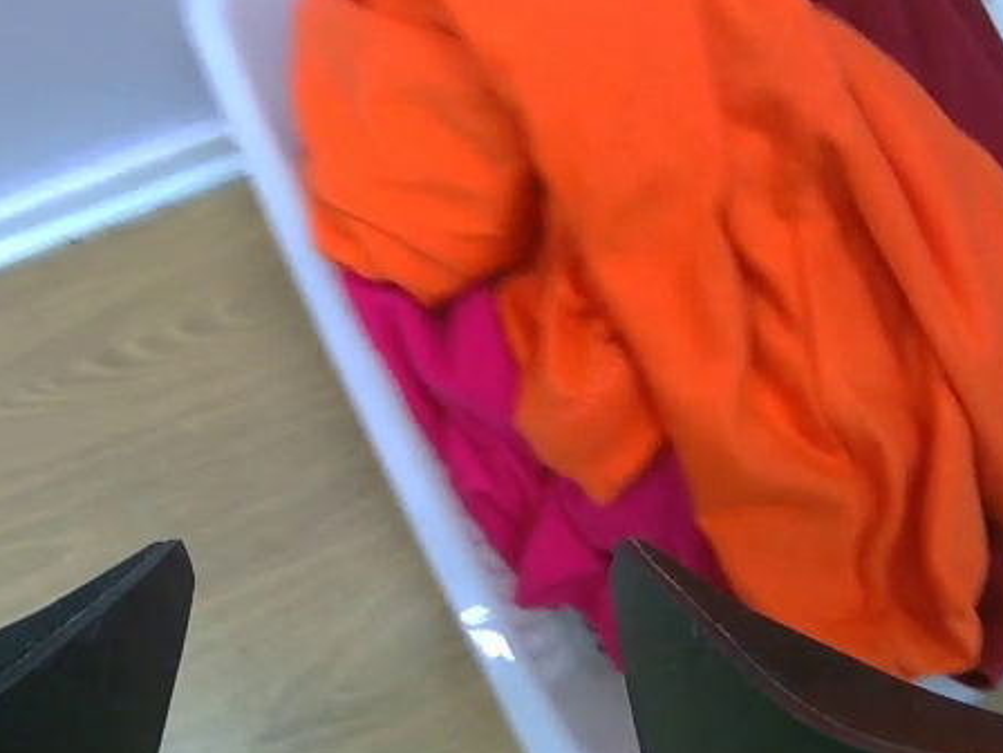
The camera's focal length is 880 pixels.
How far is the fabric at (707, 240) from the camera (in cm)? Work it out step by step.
Physical span ≈ 13.3 cm
Edge pixels: (522, 434), (884, 56)
Span in pixels = √((884 − 522)² + (434 − 56)²) = 523 px
Distance from the camera = focal length × physical span ÷ span in pixels = 880 × 13.3 ÷ 523 = 22.4 cm
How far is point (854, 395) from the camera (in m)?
0.229
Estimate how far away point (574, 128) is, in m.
0.211
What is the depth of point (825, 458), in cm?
23.3
